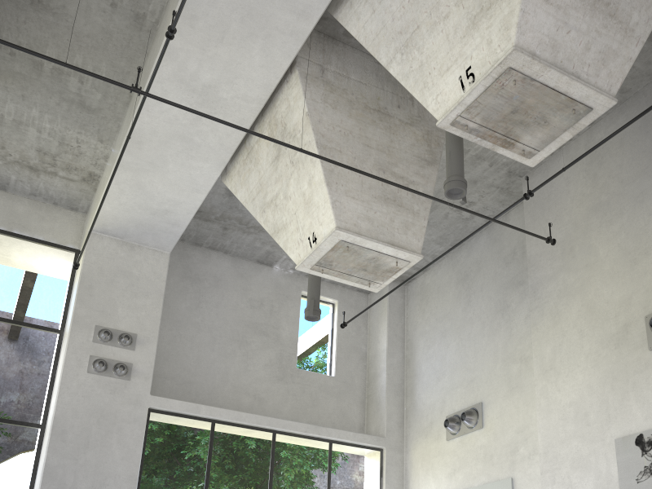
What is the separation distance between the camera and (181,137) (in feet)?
34.0

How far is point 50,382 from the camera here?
11925 mm

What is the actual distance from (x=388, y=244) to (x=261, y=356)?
6.11m

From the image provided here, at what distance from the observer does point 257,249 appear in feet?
47.3

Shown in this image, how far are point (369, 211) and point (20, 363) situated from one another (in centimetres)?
2564

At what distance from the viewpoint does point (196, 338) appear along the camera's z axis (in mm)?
13479

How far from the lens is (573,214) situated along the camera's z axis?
10.5 meters

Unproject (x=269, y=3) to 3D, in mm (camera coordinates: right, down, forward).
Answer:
(-600, -2559, 8329)

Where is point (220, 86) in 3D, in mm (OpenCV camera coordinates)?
(-1306, -1928, 9468)

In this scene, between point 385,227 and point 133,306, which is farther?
point 133,306

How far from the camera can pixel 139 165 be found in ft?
35.9

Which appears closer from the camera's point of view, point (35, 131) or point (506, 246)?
point (35, 131)

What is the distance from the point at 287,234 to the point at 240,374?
5002 mm

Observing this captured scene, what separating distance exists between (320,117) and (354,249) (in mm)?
1642

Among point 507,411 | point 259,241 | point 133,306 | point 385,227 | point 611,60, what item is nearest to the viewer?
point 611,60

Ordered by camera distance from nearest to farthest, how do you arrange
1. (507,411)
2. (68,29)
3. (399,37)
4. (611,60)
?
(611,60), (399,37), (68,29), (507,411)

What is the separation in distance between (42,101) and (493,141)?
7043 millimetres

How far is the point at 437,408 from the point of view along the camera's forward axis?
12954mm

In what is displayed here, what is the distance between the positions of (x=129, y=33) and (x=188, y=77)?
1.14 meters

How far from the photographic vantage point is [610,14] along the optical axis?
20.9 ft

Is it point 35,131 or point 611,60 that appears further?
point 35,131

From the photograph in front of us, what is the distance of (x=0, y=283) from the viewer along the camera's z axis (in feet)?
195

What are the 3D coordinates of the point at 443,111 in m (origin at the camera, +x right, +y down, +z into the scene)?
(1.10, -1.22, 6.89)
